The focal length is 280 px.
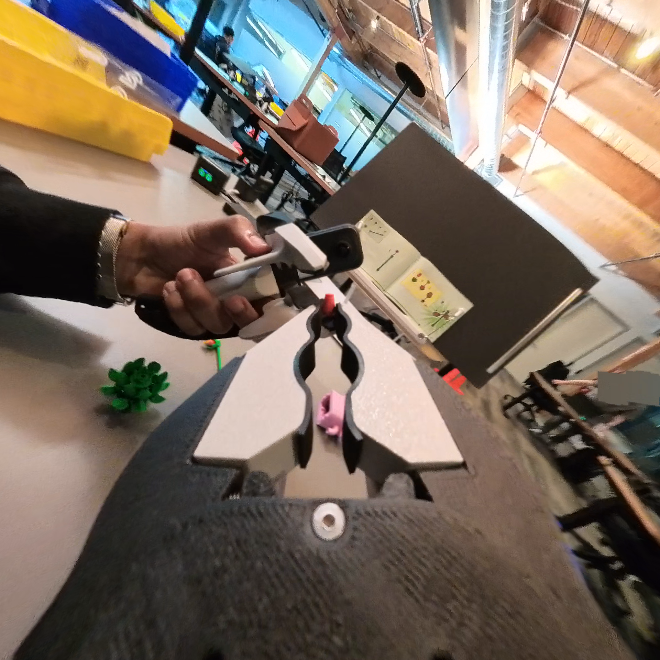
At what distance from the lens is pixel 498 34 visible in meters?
2.681

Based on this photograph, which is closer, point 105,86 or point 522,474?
point 522,474

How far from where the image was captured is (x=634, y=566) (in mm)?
1780

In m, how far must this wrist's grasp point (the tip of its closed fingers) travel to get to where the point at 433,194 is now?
0.500

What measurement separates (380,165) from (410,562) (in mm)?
641

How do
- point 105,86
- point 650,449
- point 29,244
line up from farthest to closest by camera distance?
1. point 650,449
2. point 105,86
3. point 29,244

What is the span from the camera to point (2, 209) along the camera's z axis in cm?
19.7

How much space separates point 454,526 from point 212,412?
6.1 centimetres

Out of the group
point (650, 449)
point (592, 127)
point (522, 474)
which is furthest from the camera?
point (650, 449)

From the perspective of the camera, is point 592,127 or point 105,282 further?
point 592,127

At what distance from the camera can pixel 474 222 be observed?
519 millimetres

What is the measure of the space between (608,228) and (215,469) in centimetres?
702.4

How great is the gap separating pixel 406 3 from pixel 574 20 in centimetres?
304.4

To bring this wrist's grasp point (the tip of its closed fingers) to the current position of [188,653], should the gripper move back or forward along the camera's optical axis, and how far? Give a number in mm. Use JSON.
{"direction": "back", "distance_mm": 116}

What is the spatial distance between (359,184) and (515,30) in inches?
148.52

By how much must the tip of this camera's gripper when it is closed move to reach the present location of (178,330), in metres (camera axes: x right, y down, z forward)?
(-0.123, 0.015, 0.072)

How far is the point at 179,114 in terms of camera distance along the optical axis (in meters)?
0.776

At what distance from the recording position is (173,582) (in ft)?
0.140

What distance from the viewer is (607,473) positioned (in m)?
1.842

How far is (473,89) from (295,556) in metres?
5.726

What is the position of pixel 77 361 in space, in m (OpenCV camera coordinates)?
(-0.222, 0.028, 0.243)

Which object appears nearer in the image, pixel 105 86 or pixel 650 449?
pixel 105 86

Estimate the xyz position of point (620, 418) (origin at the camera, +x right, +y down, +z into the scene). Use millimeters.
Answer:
(4603, 1398, 4391)

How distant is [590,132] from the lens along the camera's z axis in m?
3.939

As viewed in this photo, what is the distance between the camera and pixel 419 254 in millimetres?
528

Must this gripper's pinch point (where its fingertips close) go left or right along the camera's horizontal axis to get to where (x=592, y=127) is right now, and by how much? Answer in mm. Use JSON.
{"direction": "right", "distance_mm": 3609}

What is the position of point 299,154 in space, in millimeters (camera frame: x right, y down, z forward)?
(-247, -1409, 2219)
